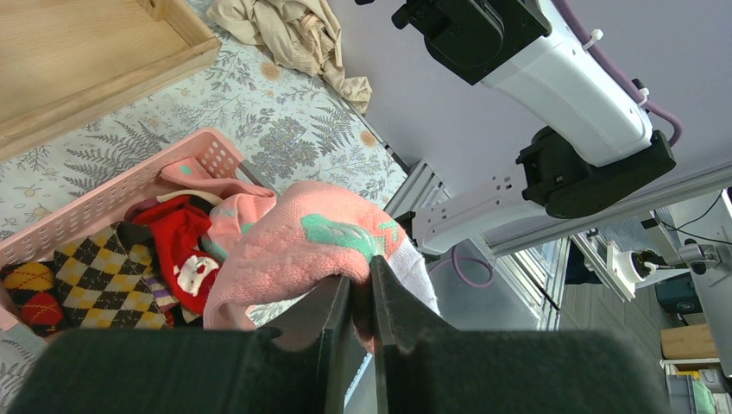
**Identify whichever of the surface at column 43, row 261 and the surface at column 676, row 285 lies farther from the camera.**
The surface at column 676, row 285

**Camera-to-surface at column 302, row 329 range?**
2.9 in

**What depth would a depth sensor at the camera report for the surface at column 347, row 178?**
28.7 in

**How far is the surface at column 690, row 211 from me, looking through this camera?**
33.9 in

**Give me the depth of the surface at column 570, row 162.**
14.8 in

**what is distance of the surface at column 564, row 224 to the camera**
32.2 in

